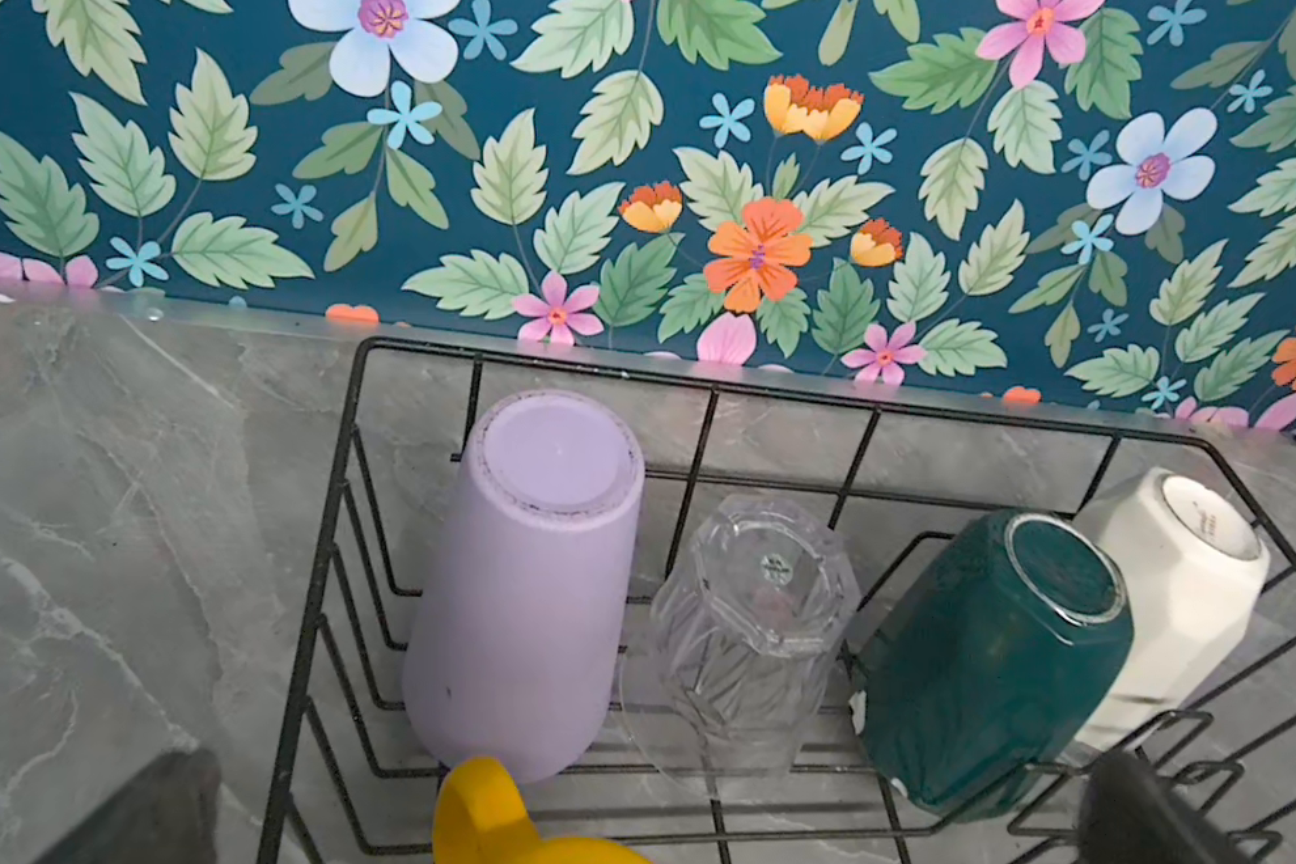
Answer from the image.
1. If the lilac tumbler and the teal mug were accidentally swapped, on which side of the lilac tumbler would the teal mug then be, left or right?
Left
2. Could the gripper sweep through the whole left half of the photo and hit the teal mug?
No
